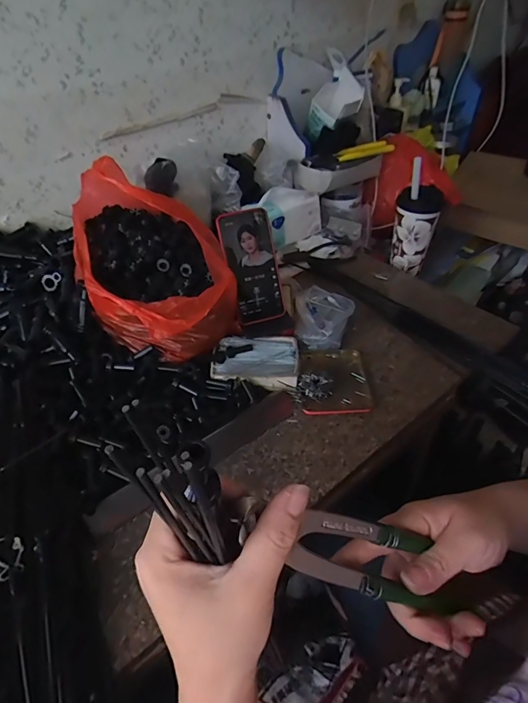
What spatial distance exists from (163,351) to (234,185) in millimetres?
409

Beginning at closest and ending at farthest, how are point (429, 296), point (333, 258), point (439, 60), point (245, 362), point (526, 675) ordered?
point (526, 675) → point (245, 362) → point (429, 296) → point (333, 258) → point (439, 60)

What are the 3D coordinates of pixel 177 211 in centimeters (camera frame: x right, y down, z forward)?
(-12.8, -20.8, 59.8)

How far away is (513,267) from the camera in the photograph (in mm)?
1235

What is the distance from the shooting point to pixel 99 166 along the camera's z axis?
562 mm

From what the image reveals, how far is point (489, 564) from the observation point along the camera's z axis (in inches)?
10.01

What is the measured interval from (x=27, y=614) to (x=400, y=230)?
80.7 cm

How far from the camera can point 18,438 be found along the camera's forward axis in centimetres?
46.3

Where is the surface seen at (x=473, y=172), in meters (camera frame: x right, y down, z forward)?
(0.541, -0.463, 1.042)

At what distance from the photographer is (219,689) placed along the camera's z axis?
0.636ft

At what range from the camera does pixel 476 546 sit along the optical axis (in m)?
0.252

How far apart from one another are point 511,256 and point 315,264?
2.508ft

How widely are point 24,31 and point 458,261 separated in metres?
1.033

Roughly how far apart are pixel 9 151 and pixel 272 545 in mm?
755

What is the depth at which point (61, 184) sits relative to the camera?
72.9cm

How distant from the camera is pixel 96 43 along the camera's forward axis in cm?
65.0

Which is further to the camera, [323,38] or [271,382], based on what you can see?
[323,38]

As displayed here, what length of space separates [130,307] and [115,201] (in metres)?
0.248

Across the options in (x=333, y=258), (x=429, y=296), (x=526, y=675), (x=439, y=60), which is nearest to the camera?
(x=526, y=675)

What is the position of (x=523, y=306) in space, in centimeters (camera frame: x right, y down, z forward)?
(80.2, -14.0, 125.0)

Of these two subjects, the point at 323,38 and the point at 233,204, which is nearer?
the point at 233,204

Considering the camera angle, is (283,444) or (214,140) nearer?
(283,444)

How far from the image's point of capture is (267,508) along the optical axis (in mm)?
202
